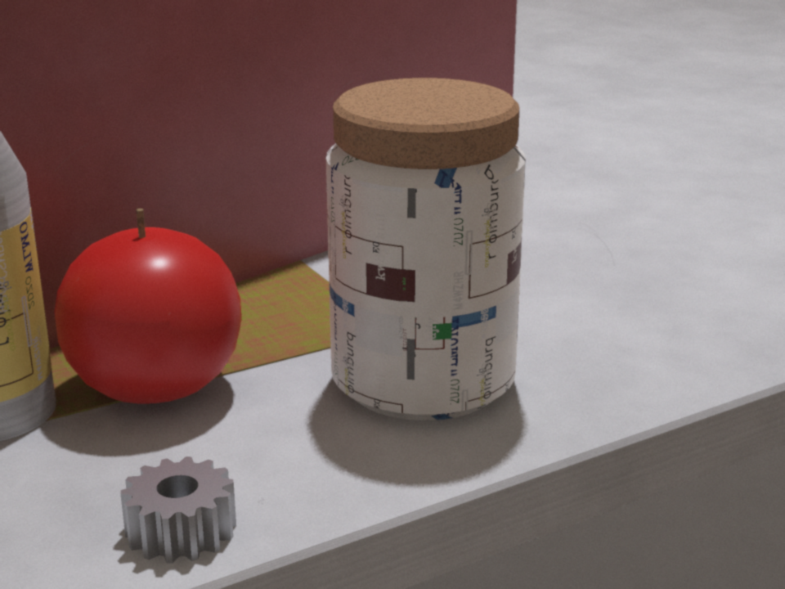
Q1. Tell me how far it is between the jar seen at (424, 245) and the gear seen at (178, 509). Measure in inches. Round it. Number only.
A1. 5

Q2. Out of the spot at pixel (714, 283) and the jar seen at (424, 245), which is closer in?
A2. jar seen at (424, 245)

Q3. farther from camera: the spot at pixel (36, 175) than the gear seen at (178, 509)? (Y/N)
A3. Y.

Q4. Judging by depth only, is the spot at pixel (630, 43) nearer to the viewer than the spot at pixel (6, 499)? (Y/N)
A4. N.

Q5. What's the distance from my viewpoint to the spot at pixel (114, 270) (inches)? Round it. Number only.
A5. 16

Q6. Next, the distance between the spot at pixel (6, 499) and the spot at pixel (630, 43). Measure in inches. Round it. Number only.
A6. 29

